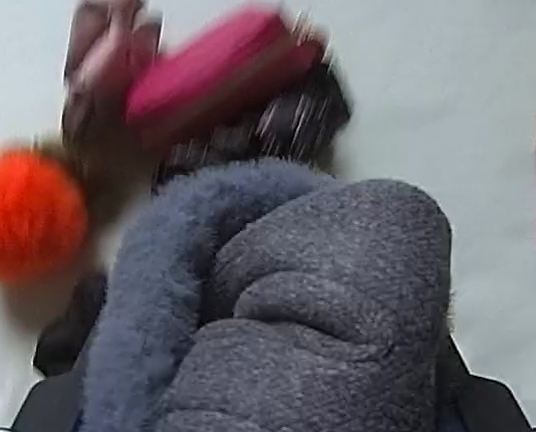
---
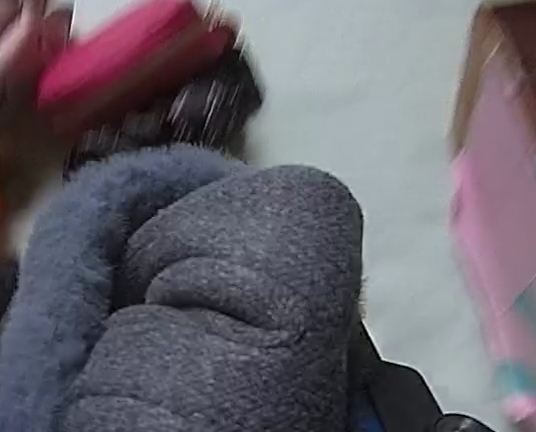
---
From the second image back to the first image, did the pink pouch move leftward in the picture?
no
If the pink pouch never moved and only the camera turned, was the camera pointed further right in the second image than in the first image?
yes
